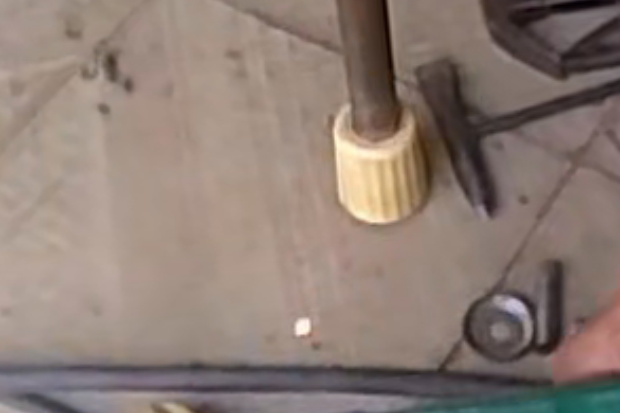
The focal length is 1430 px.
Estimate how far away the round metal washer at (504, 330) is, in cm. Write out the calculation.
Edges: (461, 326), (537, 326)
True size ≈ 3.8 cm
Size in pixels = 537 - 461 = 76 px
Depth = focal length × true size / size in pixels = 1430 × 3.8 / 76 = 71.5 cm
